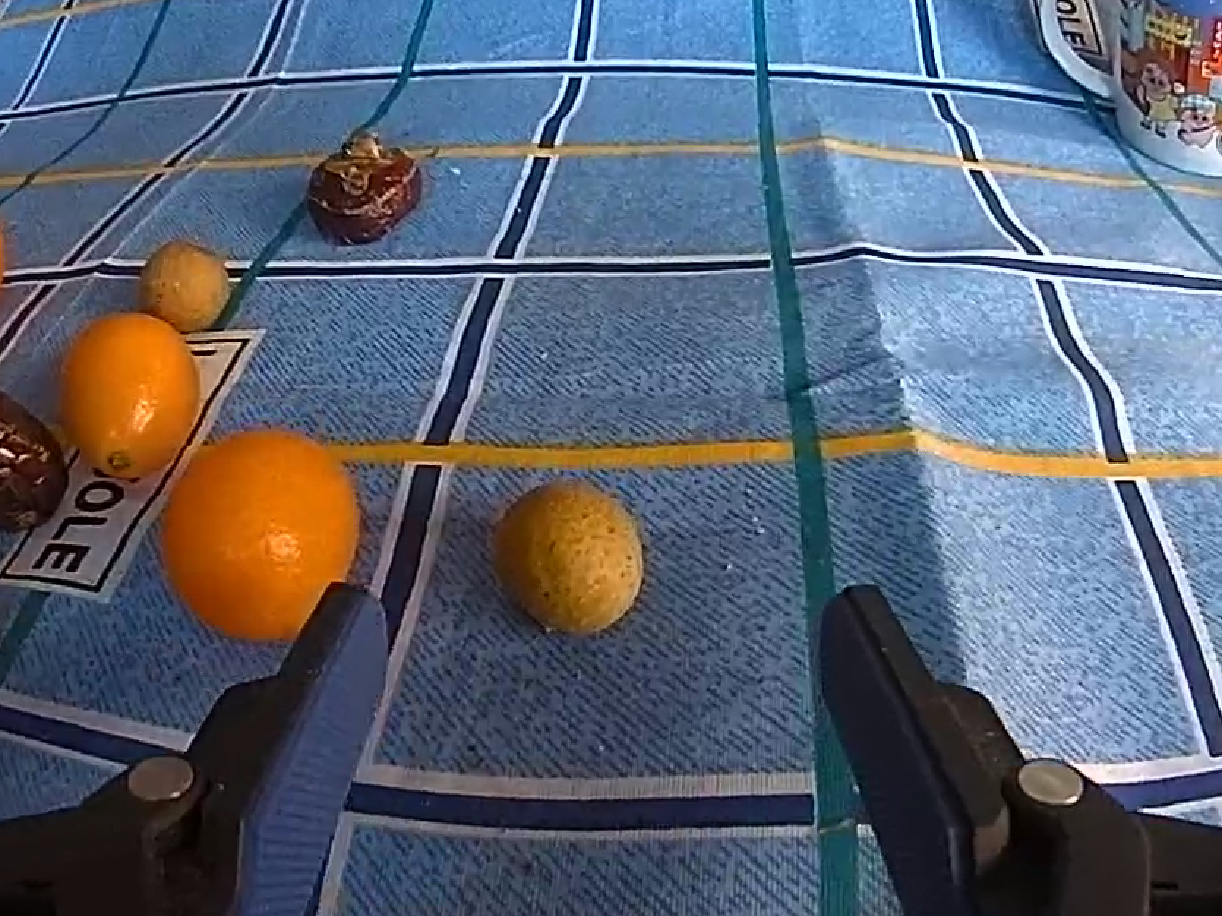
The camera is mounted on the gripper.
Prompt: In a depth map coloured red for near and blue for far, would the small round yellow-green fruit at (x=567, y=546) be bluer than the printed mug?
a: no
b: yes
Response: a

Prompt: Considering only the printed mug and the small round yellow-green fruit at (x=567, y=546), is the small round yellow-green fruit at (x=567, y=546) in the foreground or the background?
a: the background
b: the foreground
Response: b

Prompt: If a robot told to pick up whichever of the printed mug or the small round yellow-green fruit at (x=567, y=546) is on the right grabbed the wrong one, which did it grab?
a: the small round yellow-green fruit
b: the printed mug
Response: a

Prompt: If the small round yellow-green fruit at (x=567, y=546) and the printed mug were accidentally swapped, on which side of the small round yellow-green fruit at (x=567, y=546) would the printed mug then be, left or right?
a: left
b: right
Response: a

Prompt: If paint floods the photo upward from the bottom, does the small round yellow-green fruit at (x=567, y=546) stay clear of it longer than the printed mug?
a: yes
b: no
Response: b

